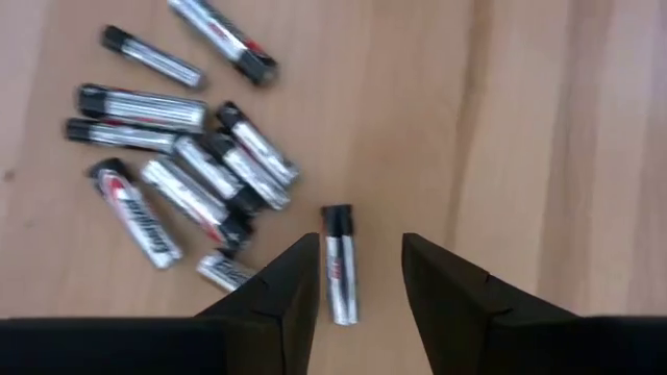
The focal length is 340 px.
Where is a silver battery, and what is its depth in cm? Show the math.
Position in the image: (219, 269)
Edges: (216, 284), (231, 260)
Size in pixels = sqrt((231 - 216)**2 + (284 - 260)**2) = 28 px
Actual size ~ 1.1 cm
Distance from the camera = focal length * actual size / size in pixels = 340 * 1.1 / 28 = 13.4 cm
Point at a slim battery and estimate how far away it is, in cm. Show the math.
Position in the image: (119, 105)
Edges: (76, 99), (205, 119)
Size in pixels = sqrt((205 - 76)**2 + (119 - 99)**2) = 131 px
Actual size ~ 4.9 cm
Distance from the camera = focal length * actual size / size in pixels = 340 * 4.9 / 131 = 12.7 cm
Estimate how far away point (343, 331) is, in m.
0.148
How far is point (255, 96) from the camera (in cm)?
14.8
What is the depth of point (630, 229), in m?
0.160
